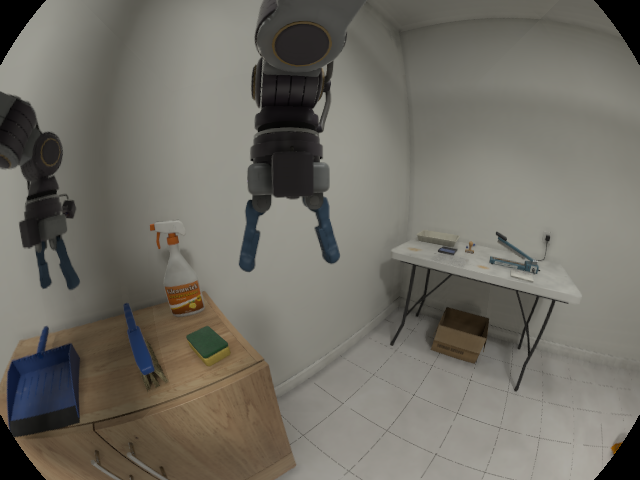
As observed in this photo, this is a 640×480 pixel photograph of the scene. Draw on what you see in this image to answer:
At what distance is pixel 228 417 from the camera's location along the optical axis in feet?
1.068

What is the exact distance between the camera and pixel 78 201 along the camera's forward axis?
13.27 inches

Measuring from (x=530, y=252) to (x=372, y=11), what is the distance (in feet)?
7.221

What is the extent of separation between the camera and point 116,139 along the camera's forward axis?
387 millimetres

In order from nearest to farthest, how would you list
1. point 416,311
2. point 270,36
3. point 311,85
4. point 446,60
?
point 270,36 → point 311,85 → point 446,60 → point 416,311

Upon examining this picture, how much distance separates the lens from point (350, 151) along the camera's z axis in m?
1.104

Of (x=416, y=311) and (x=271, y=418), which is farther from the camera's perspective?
(x=416, y=311)

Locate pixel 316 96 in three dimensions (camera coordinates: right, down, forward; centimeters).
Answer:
(-0.3, -13.4, 17.6)

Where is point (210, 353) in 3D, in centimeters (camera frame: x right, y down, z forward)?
(-21.7, 22.5, 35.7)

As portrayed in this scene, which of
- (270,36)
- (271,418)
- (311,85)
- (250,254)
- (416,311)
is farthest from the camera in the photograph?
(416,311)

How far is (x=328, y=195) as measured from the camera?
1.045m

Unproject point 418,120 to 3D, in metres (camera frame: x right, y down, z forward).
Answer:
(0.820, -0.994, 1.514)

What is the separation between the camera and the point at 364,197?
126.3 centimetres

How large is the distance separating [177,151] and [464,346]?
6.020ft

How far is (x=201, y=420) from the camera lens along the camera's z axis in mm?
280

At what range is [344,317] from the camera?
134.7 cm

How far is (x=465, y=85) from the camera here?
3.729 ft

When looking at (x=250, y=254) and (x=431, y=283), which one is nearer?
(x=250, y=254)

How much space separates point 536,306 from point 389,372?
4.171 ft

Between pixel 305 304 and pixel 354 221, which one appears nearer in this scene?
pixel 305 304

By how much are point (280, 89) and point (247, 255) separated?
157 millimetres

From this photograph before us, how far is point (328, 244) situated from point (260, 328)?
2.675ft

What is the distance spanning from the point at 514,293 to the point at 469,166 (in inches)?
41.07
